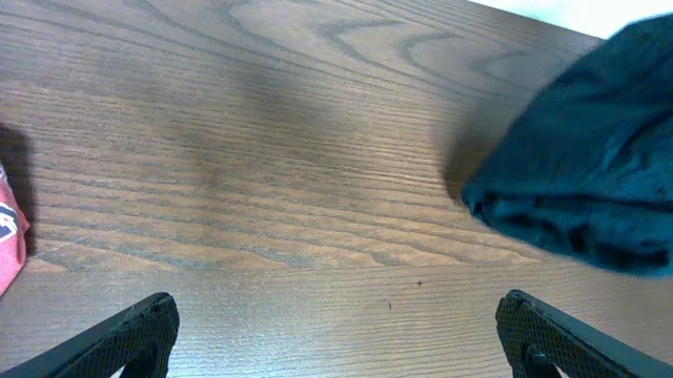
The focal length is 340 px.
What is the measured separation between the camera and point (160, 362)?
0.09 m

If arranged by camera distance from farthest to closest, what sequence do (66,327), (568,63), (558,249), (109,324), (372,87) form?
(568,63) > (372,87) > (558,249) > (66,327) > (109,324)

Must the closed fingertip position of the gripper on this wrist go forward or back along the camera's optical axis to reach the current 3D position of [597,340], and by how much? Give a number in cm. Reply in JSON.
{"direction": "back", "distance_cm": 2.7}

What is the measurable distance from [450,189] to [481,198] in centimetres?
6.4

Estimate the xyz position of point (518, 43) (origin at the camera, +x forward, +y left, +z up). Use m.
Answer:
(0.473, -0.251, 0.205)

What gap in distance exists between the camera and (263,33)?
34.4 centimetres

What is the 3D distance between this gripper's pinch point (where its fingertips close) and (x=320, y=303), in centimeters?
21.0

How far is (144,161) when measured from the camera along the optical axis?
0.910 feet

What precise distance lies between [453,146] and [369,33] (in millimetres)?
161

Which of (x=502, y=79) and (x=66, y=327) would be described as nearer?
(x=66, y=327)

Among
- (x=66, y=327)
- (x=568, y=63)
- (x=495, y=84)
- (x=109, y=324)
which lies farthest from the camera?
(x=568, y=63)

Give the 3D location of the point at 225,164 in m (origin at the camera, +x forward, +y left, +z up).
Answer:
(0.298, 0.100, 0.022)

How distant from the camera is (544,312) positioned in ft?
0.26

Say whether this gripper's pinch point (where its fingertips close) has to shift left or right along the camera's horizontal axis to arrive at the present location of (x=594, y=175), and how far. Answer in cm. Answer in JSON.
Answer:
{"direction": "right", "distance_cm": 17.4}

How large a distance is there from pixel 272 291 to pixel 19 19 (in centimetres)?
30.1

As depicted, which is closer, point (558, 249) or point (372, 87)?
point (558, 249)

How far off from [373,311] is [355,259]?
1.91 inches

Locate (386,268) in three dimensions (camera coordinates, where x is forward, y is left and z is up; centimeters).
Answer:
(32.3, -4.4, -7.4)

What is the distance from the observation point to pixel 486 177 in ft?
0.99

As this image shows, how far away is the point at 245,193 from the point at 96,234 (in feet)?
0.37

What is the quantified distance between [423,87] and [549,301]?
279 millimetres

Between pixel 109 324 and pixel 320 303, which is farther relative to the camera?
pixel 320 303

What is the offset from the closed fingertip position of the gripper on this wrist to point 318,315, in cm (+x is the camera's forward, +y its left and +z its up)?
(19.6, 1.7, -7.4)

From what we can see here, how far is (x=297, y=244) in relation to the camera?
0.988 ft

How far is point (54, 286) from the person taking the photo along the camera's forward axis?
237mm

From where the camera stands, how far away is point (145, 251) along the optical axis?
10.28 inches

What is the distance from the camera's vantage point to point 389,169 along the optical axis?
0.35 metres
